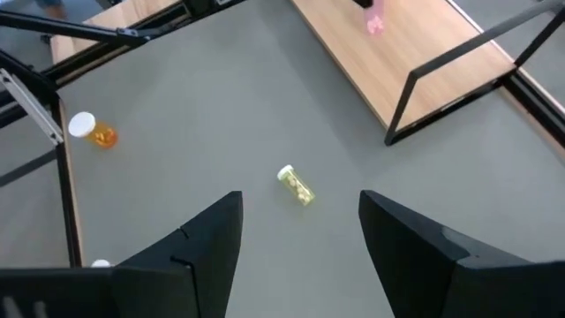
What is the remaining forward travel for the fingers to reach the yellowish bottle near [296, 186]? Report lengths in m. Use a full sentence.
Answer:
The axial distance from the jaws to the yellowish bottle near [296, 186] is 0.293 m.
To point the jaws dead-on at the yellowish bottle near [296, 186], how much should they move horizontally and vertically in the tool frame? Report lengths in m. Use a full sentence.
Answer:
In the gripper frame, pointing the fingers straight at the yellowish bottle near [296, 186] calls for a shift of 0.012 m to the right and 0.136 m down.
